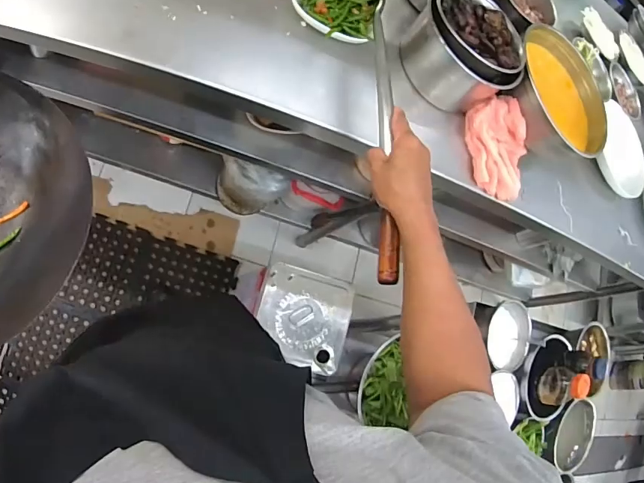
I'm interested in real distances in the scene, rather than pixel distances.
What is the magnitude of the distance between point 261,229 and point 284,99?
2.776 feet

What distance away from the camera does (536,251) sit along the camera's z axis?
1191 mm

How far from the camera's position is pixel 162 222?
51.24 inches

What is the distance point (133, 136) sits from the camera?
3.685ft

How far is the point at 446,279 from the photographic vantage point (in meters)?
0.480

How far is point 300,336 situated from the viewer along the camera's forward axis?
107.6cm

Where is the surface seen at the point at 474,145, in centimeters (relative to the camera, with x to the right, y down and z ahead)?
(25.8, -14.5, 71.9)

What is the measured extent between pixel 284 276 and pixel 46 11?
763 mm

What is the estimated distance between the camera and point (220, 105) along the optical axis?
90.4 cm

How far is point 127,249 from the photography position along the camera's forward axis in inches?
49.28

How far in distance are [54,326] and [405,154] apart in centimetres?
110.5

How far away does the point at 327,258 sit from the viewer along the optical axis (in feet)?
4.882

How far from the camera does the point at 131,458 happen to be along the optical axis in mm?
264

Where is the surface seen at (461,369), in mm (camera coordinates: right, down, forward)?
(147, 127, 440)

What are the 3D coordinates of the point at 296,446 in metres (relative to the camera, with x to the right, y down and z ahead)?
(-0.007, 0.119, 0.252)

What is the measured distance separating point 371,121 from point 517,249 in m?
0.733
